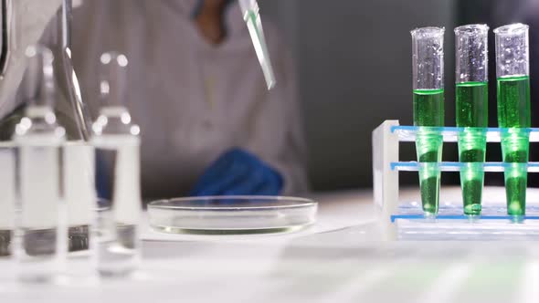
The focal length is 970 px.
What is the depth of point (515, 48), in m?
0.566
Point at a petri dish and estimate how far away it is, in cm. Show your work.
Position in the image: (232, 214)
Opposite edges: (148, 214), (316, 213)
Apparent size = √((316 − 148)² + (214 − 213)²) = 168 px
Actual size ≈ 10.2 cm
Depth = focal length × actual size ÷ apparent size = 970 × 10.2 ÷ 168 = 58.9 cm
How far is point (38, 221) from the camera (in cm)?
47.1
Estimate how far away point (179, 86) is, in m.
1.165
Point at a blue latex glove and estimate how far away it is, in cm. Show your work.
Position in the image: (238, 176)
Opposite edges: (198, 180), (280, 175)
Apparent size = √((280 − 198)² + (180 − 175)²) = 82 px
Actual size ≈ 7.5 cm
Depth = focal length × actual size ÷ apparent size = 970 × 7.5 ÷ 82 = 88.7 cm
